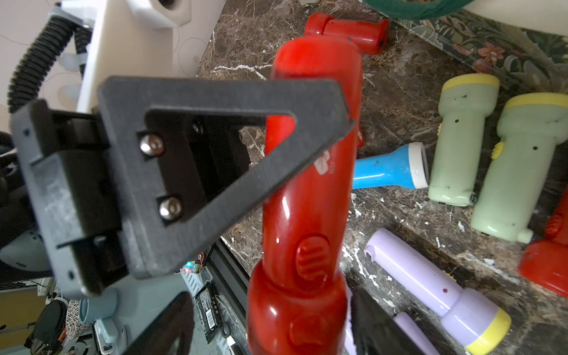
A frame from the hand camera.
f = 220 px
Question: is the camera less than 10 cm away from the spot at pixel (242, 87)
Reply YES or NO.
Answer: YES

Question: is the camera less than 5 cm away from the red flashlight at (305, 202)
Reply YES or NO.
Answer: NO

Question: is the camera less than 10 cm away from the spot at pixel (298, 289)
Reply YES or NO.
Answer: YES

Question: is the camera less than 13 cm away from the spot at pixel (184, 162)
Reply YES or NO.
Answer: YES

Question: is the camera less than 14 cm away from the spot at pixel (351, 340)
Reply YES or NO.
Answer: NO

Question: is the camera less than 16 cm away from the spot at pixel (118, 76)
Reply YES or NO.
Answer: YES

